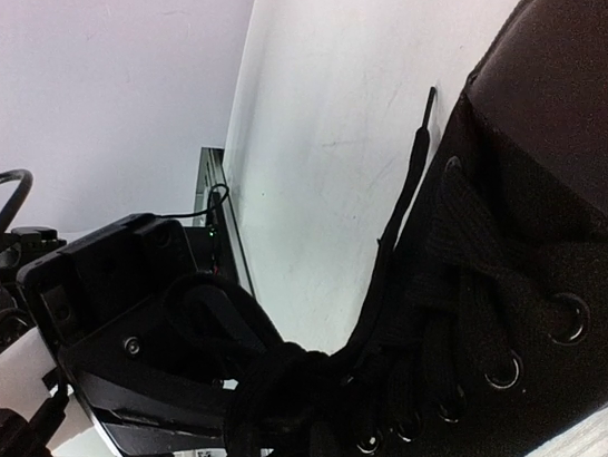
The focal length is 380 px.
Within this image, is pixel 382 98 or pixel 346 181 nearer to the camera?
pixel 382 98

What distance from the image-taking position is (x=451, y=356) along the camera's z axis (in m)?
0.077

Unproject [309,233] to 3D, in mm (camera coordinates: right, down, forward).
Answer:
(4, 4, 277)

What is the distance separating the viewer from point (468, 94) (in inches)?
3.47

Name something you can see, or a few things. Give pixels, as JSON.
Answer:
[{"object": "bunched black laces", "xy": [295, 388]}]

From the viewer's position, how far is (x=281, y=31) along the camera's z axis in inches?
14.03

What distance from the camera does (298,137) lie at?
30.1 centimetres

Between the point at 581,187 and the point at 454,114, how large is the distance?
0.045 meters

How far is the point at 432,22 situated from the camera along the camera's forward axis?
14.9 centimetres

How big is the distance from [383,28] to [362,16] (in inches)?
1.12

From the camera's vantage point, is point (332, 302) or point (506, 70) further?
point (332, 302)

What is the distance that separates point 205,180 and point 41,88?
0.318 meters

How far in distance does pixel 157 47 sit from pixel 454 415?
1.852ft

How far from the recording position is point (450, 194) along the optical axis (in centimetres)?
8.6

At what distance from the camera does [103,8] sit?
422mm

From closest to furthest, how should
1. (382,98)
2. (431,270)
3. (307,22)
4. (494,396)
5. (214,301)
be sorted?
1. (494,396)
2. (431,270)
3. (214,301)
4. (382,98)
5. (307,22)

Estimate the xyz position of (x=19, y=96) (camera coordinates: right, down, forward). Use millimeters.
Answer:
(-431, -208, 451)

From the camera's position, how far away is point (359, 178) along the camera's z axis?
21.3 cm
